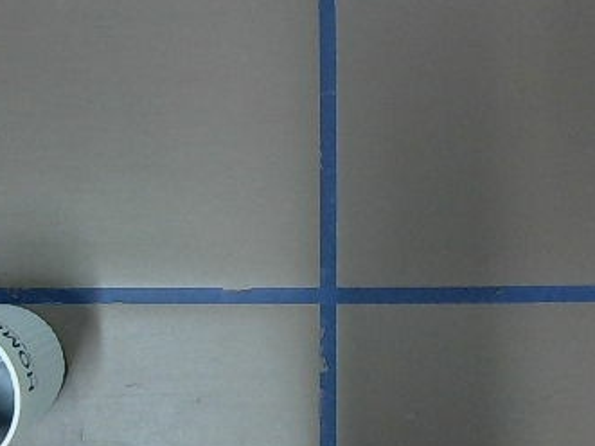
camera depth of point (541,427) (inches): 20
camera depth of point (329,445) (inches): 20
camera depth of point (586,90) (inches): 20
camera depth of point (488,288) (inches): 20
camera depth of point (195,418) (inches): 20
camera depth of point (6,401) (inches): 20
